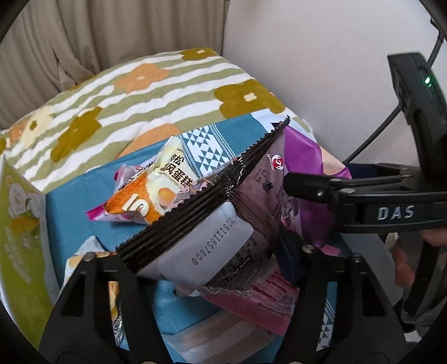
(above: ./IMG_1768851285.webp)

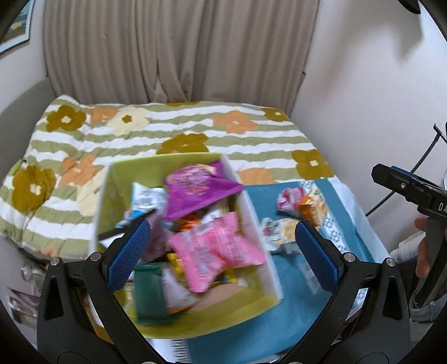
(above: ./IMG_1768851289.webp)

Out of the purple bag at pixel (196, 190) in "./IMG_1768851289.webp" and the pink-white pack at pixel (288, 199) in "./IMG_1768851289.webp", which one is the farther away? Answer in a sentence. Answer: The pink-white pack is the more distant one.
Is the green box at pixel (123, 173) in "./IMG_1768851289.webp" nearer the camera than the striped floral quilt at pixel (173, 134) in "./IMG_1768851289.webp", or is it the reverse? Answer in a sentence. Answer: That would be the green box.
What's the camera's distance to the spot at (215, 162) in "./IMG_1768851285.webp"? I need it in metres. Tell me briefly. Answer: About 0.248m.
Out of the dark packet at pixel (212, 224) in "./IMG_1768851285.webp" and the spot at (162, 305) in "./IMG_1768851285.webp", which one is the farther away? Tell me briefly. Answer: The spot at (162, 305) in "./IMG_1768851285.webp", by depth.
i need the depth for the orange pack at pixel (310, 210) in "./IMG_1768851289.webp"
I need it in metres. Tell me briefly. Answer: Somewhere near 0.406m.
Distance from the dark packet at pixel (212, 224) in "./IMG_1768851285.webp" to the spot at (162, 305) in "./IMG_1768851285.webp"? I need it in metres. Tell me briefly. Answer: About 0.153m, straight-line.
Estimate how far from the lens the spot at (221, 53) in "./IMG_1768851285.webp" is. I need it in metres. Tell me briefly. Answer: Approximately 1.156m.
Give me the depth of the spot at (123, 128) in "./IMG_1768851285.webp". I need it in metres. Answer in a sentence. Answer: That's 0.542m.
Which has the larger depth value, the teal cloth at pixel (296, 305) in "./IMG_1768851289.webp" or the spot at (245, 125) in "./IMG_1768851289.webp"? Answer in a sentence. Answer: The spot at (245, 125) in "./IMG_1768851289.webp" is deeper.
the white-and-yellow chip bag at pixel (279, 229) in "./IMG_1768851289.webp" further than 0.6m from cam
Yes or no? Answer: No
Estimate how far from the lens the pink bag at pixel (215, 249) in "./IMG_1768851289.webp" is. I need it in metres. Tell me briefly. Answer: About 0.250m from the camera.
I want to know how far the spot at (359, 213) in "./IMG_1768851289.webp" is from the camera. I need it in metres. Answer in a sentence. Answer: The camera is 0.432m from the spot at (359, 213) in "./IMG_1768851289.webp".
